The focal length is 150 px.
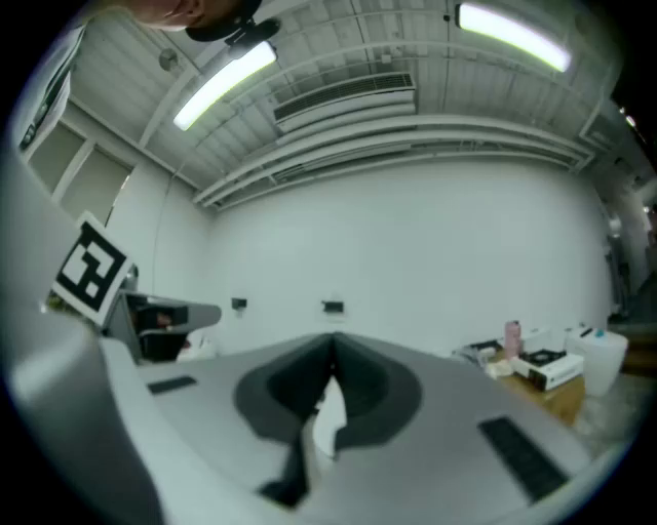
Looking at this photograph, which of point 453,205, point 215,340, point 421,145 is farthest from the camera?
point 215,340

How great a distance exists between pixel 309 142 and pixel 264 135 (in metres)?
0.826

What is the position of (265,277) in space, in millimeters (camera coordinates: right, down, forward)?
(-749, 228, 1660)

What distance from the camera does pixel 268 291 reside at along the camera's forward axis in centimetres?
159.0

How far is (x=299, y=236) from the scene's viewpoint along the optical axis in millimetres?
1656

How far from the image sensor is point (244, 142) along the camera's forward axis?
1.640 metres

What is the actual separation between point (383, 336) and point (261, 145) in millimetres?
2624

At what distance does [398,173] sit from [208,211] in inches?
127.15

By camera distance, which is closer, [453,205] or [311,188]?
[453,205]

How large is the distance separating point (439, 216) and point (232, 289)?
2.491 m

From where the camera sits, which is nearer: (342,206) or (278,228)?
(342,206)

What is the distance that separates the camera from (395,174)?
1.489 metres

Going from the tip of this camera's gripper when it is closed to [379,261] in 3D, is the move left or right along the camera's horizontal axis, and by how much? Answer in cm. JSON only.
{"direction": "right", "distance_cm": 42.0}

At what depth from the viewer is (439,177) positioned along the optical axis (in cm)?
131.3

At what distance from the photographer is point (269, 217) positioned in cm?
192.2

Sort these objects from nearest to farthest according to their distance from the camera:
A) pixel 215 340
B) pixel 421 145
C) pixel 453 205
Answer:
pixel 453 205 < pixel 421 145 < pixel 215 340

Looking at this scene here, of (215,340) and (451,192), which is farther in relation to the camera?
(215,340)

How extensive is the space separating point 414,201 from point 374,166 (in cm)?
66.0

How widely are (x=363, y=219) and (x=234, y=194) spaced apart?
253.7cm

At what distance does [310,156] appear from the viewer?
58.80 inches

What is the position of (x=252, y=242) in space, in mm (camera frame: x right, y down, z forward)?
(-1051, -196, 1904)

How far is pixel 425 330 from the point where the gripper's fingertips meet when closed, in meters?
1.277

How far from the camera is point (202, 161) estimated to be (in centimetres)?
177.6

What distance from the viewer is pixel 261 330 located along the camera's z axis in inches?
58.39

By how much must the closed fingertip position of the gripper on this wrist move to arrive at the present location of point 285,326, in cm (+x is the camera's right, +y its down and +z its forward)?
(-44.0, 62.9, 129.9)

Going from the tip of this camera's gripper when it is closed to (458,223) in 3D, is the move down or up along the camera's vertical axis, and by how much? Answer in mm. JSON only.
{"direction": "up", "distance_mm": 362}

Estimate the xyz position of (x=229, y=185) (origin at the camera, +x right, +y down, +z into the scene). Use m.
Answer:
(-1.823, -1.293, 2.317)
